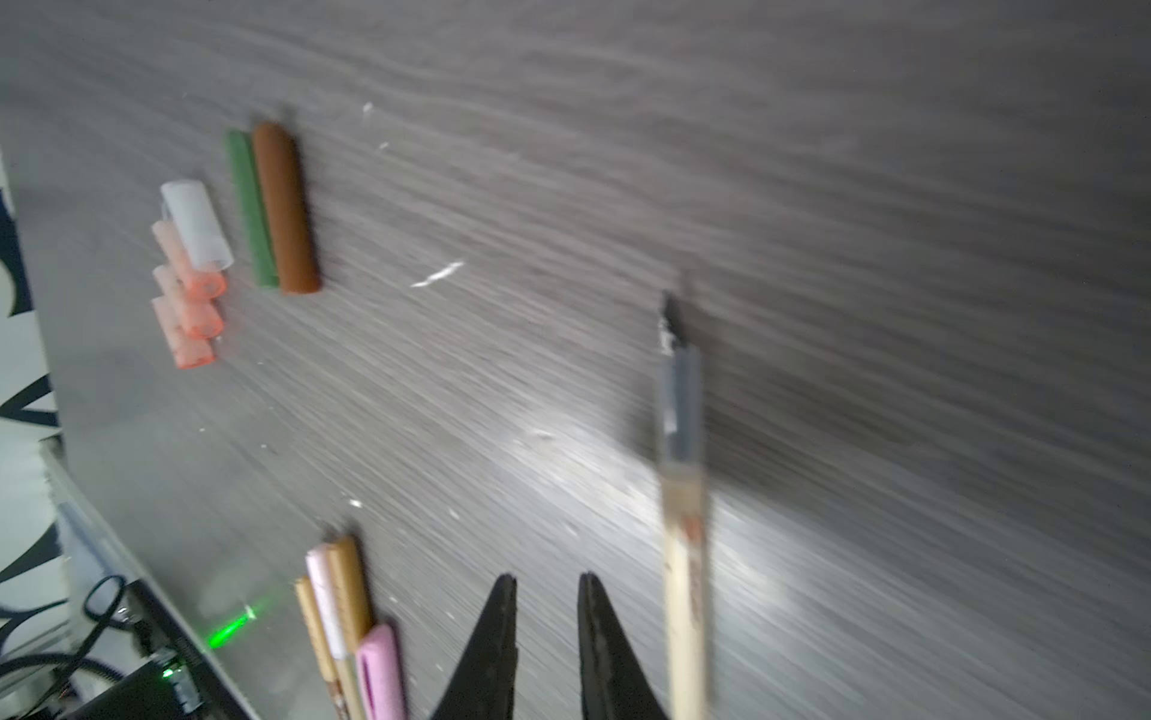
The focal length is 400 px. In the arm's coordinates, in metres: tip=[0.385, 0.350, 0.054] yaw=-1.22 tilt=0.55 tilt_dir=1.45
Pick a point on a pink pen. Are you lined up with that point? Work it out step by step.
Pink pen: pixel (377, 656)
Spot straight below the gripper: (613, 515)
Offset right in the image ≈ -0.110 m
Offset up in the image ≈ -0.097 m
Image right, in the arm's axes = (cos(yaw), sin(yaw)) = (cos(-1.22), sin(-1.22)) = (0.344, -0.939)
Image up, in the arm's axes = (-sin(yaw), cos(yaw)) = (0.939, 0.344)
Move = offset right * image right + offset up * image up = -0.110 * (0.344, -0.939) + (-0.097) * (0.939, 0.344) = (-0.129, 0.070) m
New position = tip + move = (0.385, 0.350) + (-0.129, 0.070) = (0.256, 0.420) m
Length of the move = sqrt((-0.129)^2 + 0.070^2) = 0.147 m
Lined up (within 0.02 m)? 0.147 >= 0.02, so no
